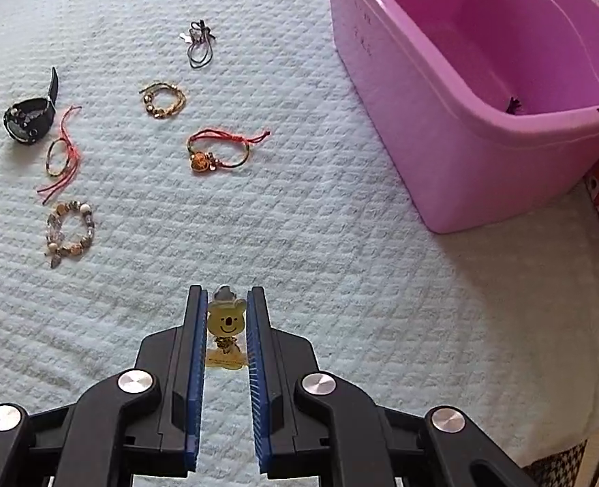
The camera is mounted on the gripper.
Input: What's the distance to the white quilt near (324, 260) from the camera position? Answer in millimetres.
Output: About 378 mm.
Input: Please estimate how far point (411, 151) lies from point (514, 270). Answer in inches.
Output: About 6.1 in.
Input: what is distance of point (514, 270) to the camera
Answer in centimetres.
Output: 36.7 cm, roughly.
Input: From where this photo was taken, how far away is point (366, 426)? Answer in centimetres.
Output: Its depth is about 7.1 cm.
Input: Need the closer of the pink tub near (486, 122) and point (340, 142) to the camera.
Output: Pretty sure it's the pink tub near (486, 122).
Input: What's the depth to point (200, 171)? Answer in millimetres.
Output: Estimated at 421 mm.
